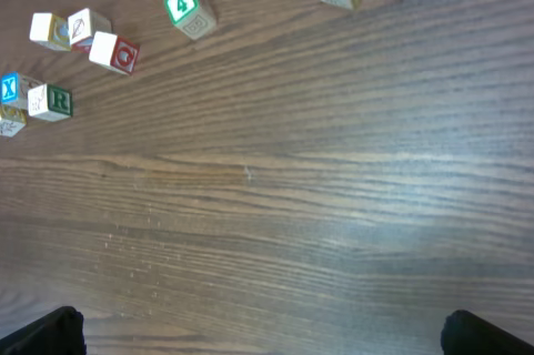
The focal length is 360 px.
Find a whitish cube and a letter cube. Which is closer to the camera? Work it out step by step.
Whitish cube: pixel (200, 23), depth ~ 32.0 cm
Letter cube: pixel (49, 99), depth ~ 37.7 cm
Compare the depths: 32.0 < 37.7
Answer: whitish cube
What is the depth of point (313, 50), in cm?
29.1
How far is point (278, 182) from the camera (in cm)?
29.8
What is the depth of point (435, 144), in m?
0.25
